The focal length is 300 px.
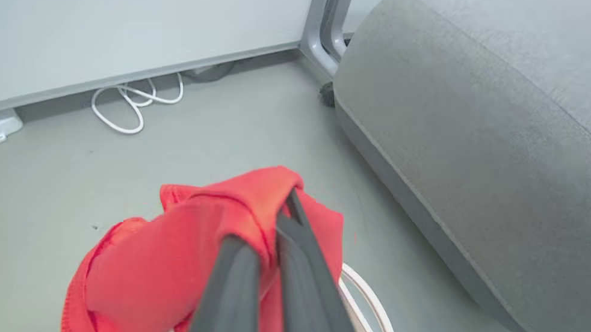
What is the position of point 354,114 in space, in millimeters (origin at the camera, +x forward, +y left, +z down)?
(568, -112, -99)

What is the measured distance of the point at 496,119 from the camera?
1.190ft

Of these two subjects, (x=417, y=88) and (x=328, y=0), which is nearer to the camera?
(x=417, y=88)

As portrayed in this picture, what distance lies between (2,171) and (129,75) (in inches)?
11.35

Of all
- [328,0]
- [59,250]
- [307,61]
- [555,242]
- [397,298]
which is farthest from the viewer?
[307,61]

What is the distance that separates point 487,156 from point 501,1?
23.1 centimetres

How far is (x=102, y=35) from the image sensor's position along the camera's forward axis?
1.604 feet

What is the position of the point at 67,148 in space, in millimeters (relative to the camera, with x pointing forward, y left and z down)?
(535, 443, -34)

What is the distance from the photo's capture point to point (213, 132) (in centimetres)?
63.6

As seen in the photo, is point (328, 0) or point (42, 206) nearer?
point (42, 206)

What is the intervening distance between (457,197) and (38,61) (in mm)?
707

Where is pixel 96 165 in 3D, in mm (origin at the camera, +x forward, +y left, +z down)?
(530, 377, 0)

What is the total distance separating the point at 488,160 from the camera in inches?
14.90

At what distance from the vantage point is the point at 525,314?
0.389 meters

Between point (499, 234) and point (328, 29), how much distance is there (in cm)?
62.2

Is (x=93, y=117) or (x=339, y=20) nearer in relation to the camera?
(x=93, y=117)

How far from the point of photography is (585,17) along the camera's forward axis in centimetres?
42.5

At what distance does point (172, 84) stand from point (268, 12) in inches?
11.03

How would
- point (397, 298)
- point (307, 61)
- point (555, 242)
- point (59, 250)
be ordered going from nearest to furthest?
point (555, 242)
point (59, 250)
point (397, 298)
point (307, 61)

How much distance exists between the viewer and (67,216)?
465 millimetres

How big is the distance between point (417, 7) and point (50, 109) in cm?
72.2

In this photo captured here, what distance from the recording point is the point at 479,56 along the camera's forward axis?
0.376 metres

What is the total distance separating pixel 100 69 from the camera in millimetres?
533
